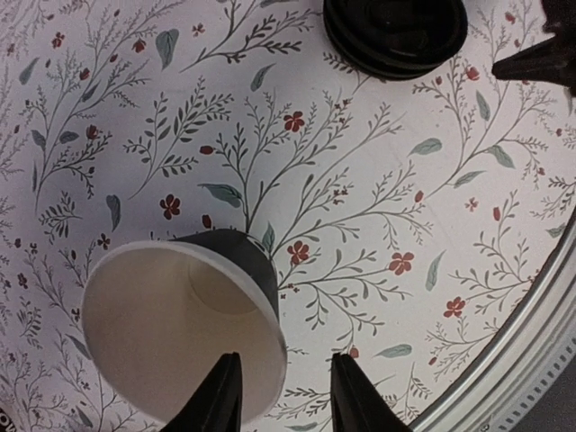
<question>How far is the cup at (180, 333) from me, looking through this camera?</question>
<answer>~164 mm.</answer>
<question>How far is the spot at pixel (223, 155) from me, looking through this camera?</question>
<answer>~203 mm.</answer>
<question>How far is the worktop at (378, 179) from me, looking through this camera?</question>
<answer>~200 mm.</answer>
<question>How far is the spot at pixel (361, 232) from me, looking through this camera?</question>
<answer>~204 mm.</answer>
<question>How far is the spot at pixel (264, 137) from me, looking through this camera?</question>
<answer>~201 mm.</answer>
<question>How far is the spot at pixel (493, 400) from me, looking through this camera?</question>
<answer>~215 mm.</answer>
